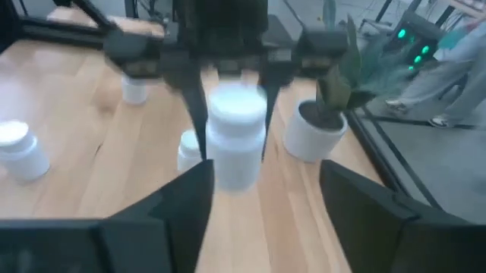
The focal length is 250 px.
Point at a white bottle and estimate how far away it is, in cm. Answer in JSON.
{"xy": [237, 108], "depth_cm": 14.0}
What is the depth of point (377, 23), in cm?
391.3
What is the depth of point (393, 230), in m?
0.060
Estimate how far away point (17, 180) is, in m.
0.303
